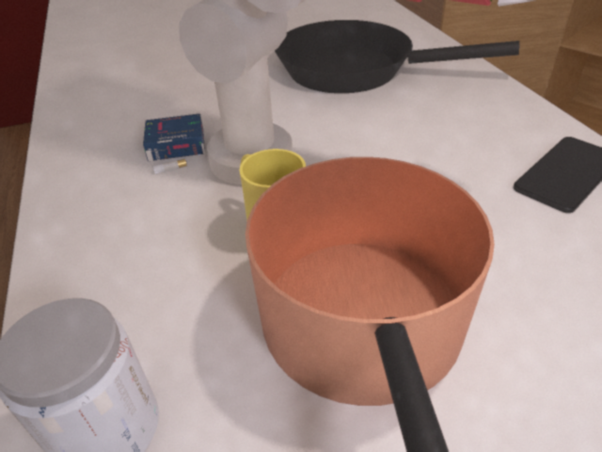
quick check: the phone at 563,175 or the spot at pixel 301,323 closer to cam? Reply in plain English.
Between the phone at 563,175 and the spot at pixel 301,323, the lens is nearest to the spot at pixel 301,323.

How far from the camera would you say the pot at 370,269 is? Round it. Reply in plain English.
The distance from the camera to the pot at 370,269 is 52 cm.

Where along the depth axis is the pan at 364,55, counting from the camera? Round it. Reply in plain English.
The camera sees the pan at 364,55 at a depth of 93 cm.

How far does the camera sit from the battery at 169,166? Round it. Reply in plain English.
Seen from the camera, the battery at 169,166 lies at a depth of 68 cm.

